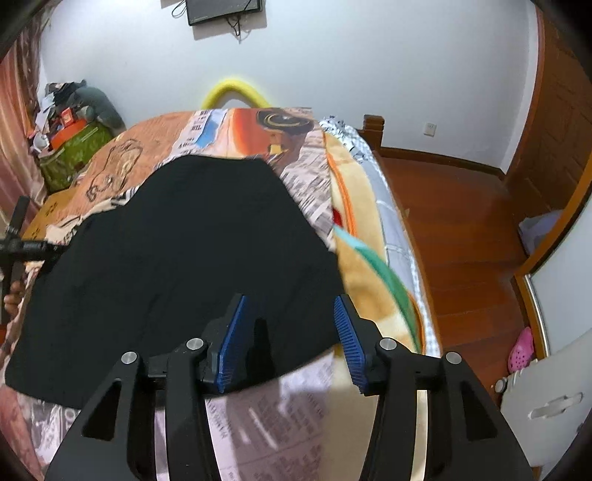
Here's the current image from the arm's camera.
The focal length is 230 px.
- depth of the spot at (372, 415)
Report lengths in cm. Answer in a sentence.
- The distance between the lens and the spot at (372, 415) is 11.3 centimetres.
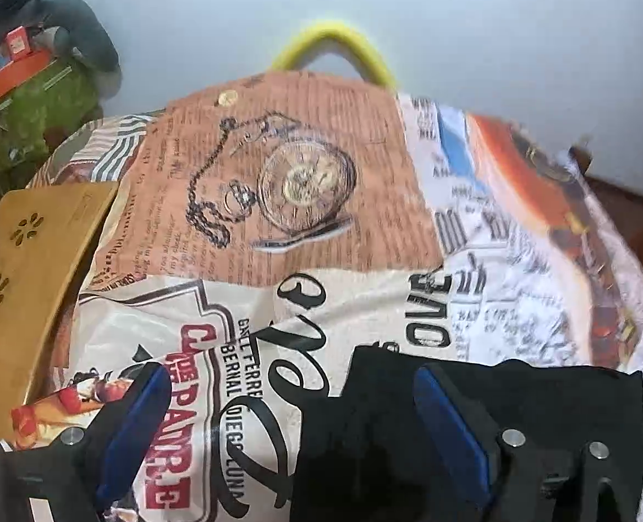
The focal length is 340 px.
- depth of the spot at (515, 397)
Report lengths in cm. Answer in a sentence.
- The distance between the lens and the spot at (515, 397) is 21.3 centimetres.
